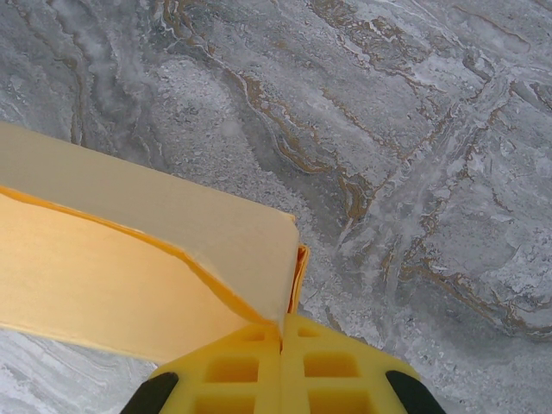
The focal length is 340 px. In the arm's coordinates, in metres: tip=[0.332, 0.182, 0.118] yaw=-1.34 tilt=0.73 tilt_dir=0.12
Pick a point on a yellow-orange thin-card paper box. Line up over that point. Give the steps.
Yellow-orange thin-card paper box: pixel (129, 259)
Going straight down, the gripper lands at: (262, 320)
Error right in the image ≈ -0.039 m
Error up in the image ≈ 0.019 m
Image right, in the arm's axes = (cos(yaw), sin(yaw)) = (cos(-1.34), sin(-1.34)) = (0.229, -0.973)
Image up, in the arm's axes = (-sin(yaw), cos(yaw)) = (0.973, 0.229)
Move = error right × image right + error up × image up = -0.039 × (0.229, -0.973) + 0.019 × (0.973, 0.229) = (0.010, 0.042) m
New position = tip + move = (0.332, 0.182) + (0.010, 0.042) = (0.342, 0.224) m
Length of the move = √(0.010² + 0.042²) = 0.043 m
Lined up to begin with (within 0.02 m)? 0.043 ≥ 0.02, so no
